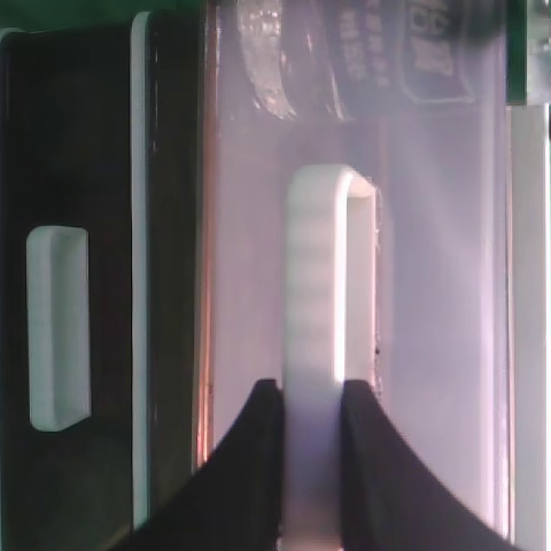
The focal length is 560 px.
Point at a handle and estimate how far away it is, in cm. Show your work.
Position in the image: (55, 247)
Edges: (56, 226), (60, 429)
Span in the image = sqrt((60 - 56)**2 + (429 - 226)**2) = 203 px
Real span ~ 9.7 cm
Depth = focal length * real span / span in the image = 560 * 9.7 / 203 = 26.8 cm
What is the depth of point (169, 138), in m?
0.283
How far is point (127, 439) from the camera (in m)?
0.286
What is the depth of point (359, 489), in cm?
8.4
